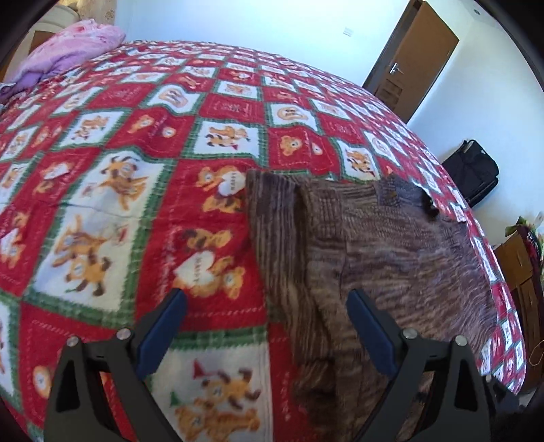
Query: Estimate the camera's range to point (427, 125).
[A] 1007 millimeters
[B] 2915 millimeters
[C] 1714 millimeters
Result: [C] 1714 millimeters
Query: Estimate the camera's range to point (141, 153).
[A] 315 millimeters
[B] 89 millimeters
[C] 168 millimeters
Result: [C] 168 millimeters
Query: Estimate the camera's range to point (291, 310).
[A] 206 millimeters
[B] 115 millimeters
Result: [B] 115 millimeters
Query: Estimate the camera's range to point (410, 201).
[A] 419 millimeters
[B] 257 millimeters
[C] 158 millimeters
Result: [B] 257 millimeters
